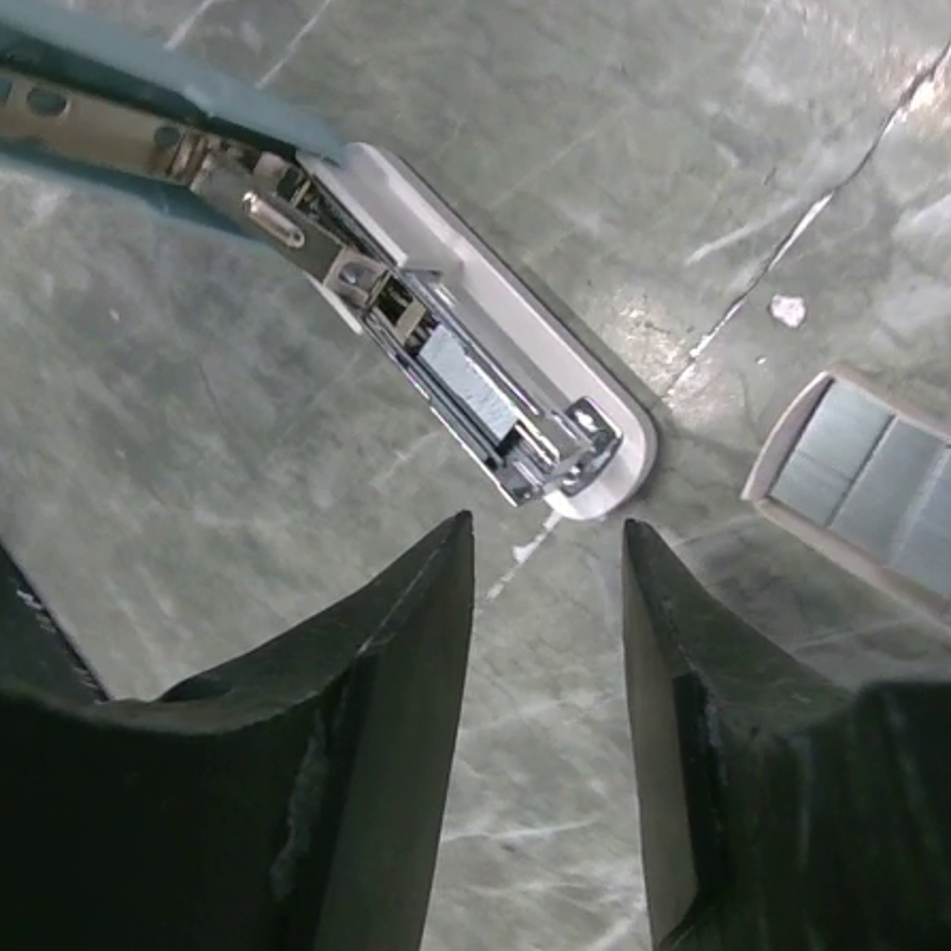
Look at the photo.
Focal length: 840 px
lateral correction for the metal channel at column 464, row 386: left
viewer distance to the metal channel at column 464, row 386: 7 inches
